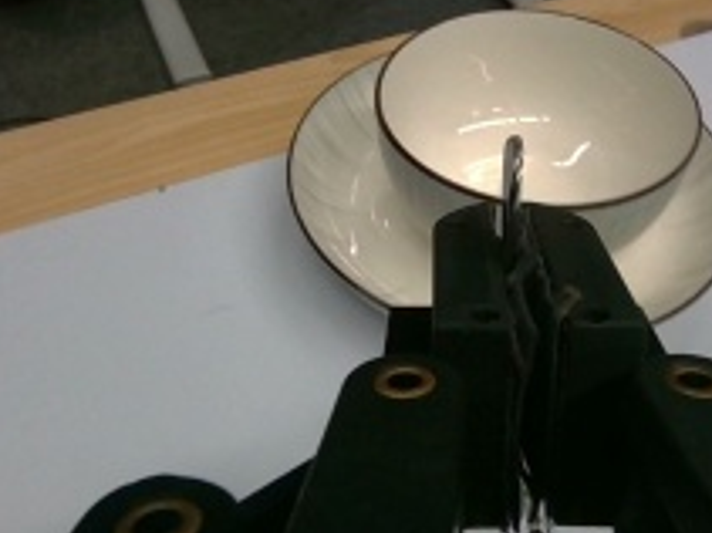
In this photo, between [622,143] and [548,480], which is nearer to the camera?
[548,480]

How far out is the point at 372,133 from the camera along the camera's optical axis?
1.083ft

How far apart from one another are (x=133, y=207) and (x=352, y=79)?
11.0 cm

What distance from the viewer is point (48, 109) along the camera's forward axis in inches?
54.67

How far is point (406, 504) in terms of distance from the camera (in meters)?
0.058

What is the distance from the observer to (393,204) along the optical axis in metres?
0.307

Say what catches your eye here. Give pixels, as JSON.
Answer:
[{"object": "thin metal handle", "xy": [511, 183]}]

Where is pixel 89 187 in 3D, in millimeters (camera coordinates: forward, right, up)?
(363, -125, 38)

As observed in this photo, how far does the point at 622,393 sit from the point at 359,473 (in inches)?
1.29

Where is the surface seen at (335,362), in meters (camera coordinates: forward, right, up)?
(0.270, -0.007, -0.035)

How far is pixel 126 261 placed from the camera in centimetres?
30.6

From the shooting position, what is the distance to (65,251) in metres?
0.310

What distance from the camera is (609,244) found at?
238 mm

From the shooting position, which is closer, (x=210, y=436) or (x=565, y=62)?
(x=210, y=436)

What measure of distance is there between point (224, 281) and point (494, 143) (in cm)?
12.2

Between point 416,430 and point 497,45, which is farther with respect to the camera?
point 497,45

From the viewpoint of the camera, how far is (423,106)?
0.919 feet

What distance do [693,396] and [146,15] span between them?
168.1cm
